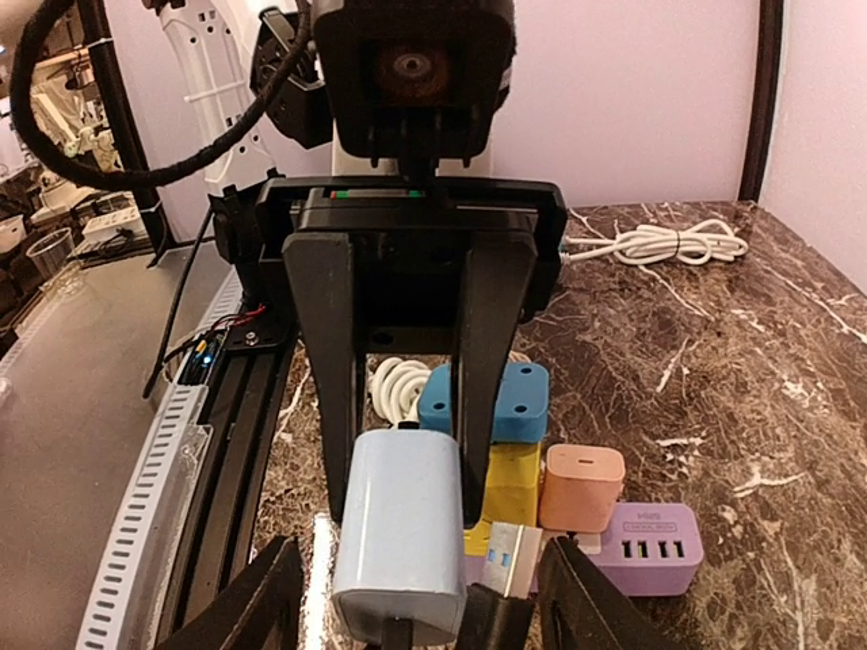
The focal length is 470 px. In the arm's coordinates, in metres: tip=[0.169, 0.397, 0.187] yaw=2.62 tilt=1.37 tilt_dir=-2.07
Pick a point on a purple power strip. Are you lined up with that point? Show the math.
Purple power strip: pixel (652, 555)
Going straight down, the gripper lands at: (422, 561)
Error right in the picture ≈ 0.112 m
Error up in the picture ≈ 0.050 m
Picture right, in the arm's axes = (cos(yaw), sin(yaw)) = (cos(2.62), sin(2.62)) = (-0.867, 0.498)
Picture up, in the arm's axes = (-sin(yaw), cos(yaw)) = (-0.498, -0.867)
Move = error right × picture right + error up × picture up = 0.112 × (-0.867, 0.498) + 0.050 × (-0.498, -0.867) = (-0.122, 0.012) m
Target = tip + move = (0.169, 0.397) + (-0.122, 0.012) = (0.047, 0.409) m
Distance to move = √((-0.122)² + 0.012²) = 0.123 m
Lined up (within 0.02 m)? 0.123 ≥ 0.02, so no
